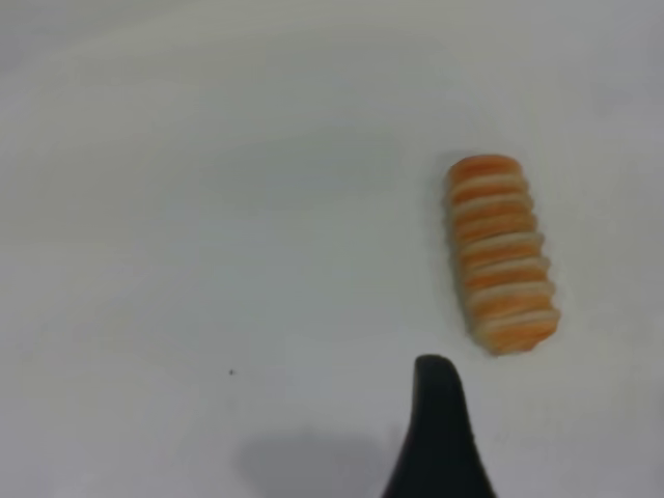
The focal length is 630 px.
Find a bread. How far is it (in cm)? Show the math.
Position in the image: (502, 253)
Edge pixels: (476, 156), (520, 351)
Apparent size = √((520 − 476)² + (351 − 156)²) = 200 px
Actual size ≈ 14.9 cm
Depth = focal length × actual size ÷ apparent size = 630 × 14.9 ÷ 200 = 46.9 cm
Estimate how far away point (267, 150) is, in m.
0.534
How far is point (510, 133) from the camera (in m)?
0.529
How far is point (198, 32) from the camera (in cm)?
57.6
